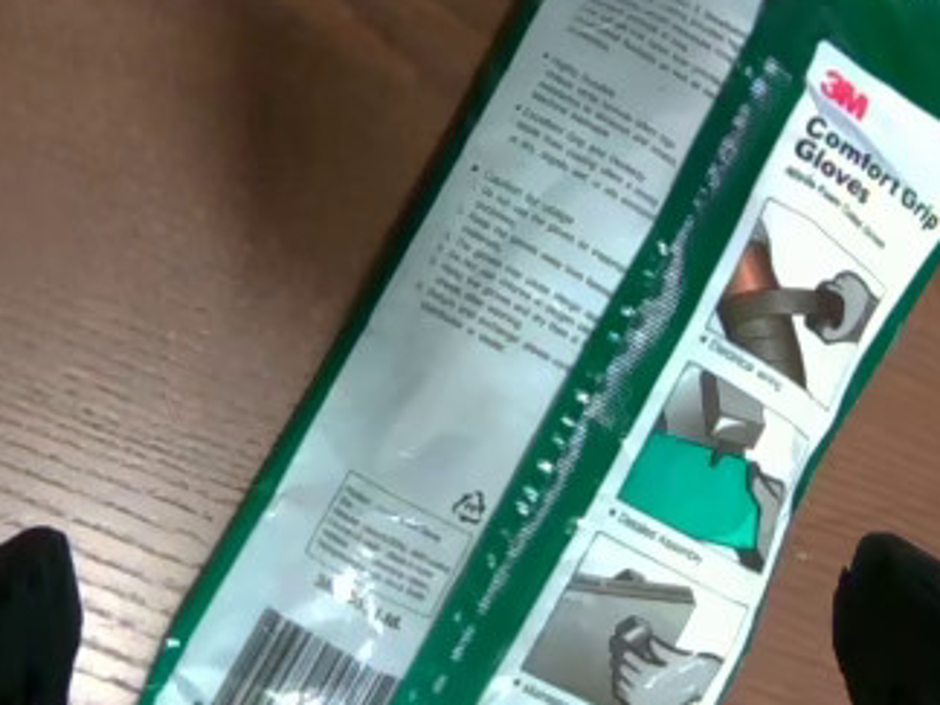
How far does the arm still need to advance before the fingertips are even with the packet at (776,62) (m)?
0.170
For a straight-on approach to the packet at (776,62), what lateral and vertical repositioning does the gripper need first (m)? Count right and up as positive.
0.084, 0.009
